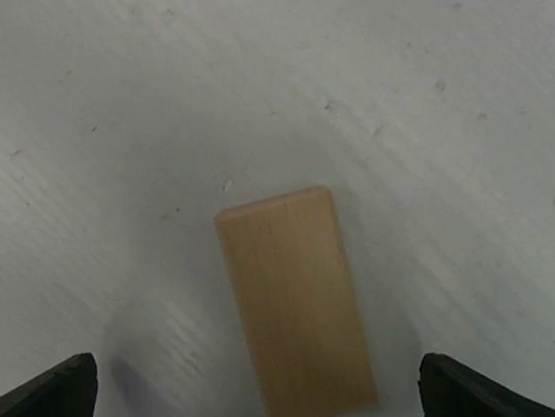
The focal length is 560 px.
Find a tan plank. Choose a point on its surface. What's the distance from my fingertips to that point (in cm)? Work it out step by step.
Where the fingertips would meet: pixel (261, 354), depth ≈ 14.9 cm
Tan plank: pixel (281, 246), depth ≈ 13.8 cm
Forward = object depth - fingertip depth = 13.8 - 14.9 = -1.1 cm
Right of the fingertips ≈ 0.5 cm
Down from the fingertips ≈ -2.8 cm
Distance = sqrt(forward^2 + right^2 + down^2) = sqrt((-1.1)^2 + 0.5^2 + (-2.8)^2) = 3.0 cm
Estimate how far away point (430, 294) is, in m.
0.15
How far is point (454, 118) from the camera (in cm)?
14.3
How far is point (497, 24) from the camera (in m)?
0.14
